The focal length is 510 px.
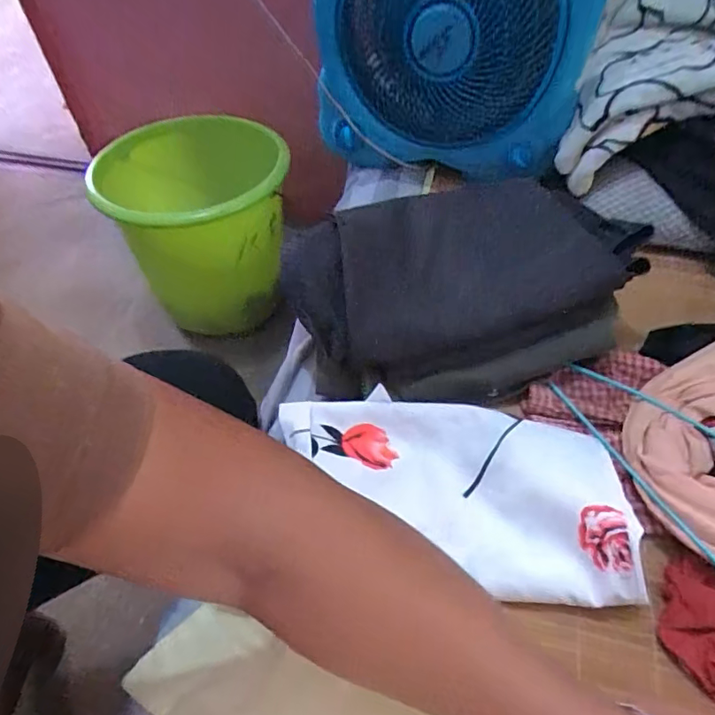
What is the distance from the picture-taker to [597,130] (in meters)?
0.593

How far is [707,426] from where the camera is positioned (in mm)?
443

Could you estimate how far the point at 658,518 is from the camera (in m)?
0.424

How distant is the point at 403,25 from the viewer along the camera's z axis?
575 millimetres

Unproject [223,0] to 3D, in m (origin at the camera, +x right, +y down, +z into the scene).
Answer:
(-0.193, -0.515, 0.736)

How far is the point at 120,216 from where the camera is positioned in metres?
0.785

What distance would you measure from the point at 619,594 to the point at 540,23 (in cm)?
55.2

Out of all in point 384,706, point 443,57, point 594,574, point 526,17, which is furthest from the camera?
point 443,57

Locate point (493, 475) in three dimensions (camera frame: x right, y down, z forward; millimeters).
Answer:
(117, 102, 440)

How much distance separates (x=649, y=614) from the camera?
398 mm

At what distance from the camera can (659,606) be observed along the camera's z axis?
1.308 feet

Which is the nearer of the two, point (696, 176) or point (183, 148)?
point (696, 176)

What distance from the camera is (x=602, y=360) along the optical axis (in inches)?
20.39

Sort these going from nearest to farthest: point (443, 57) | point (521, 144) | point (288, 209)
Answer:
1. point (443, 57)
2. point (521, 144)
3. point (288, 209)

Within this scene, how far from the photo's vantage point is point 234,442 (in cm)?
22.9

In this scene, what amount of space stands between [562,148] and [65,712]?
3.132ft

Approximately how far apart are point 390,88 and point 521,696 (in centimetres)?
72.2

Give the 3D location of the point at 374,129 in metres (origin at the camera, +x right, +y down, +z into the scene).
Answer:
(0.023, -0.305, 0.683)

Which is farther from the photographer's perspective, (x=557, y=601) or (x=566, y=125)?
(x=566, y=125)

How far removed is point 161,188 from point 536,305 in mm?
733

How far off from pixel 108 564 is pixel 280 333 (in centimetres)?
86.0

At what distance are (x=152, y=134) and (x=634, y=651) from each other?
3.357ft
